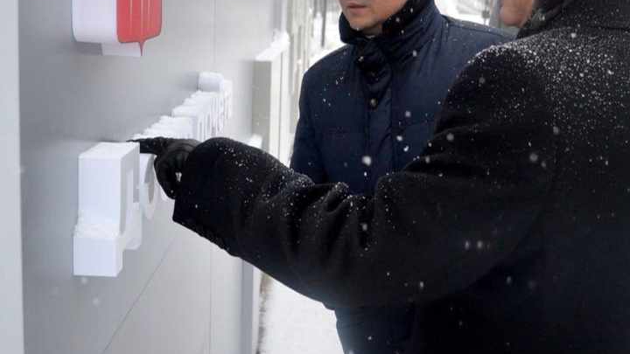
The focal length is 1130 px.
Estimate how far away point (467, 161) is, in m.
1.524
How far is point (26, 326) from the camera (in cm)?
139.5
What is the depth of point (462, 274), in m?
1.566
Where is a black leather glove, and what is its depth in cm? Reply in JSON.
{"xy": [168, 159], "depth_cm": 166.7}
